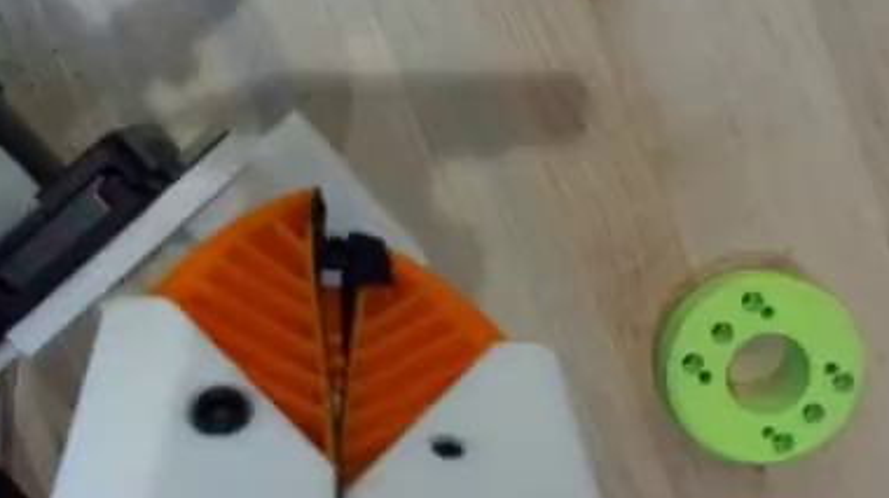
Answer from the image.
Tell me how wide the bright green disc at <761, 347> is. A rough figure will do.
4 inches
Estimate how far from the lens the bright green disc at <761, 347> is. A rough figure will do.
16 inches
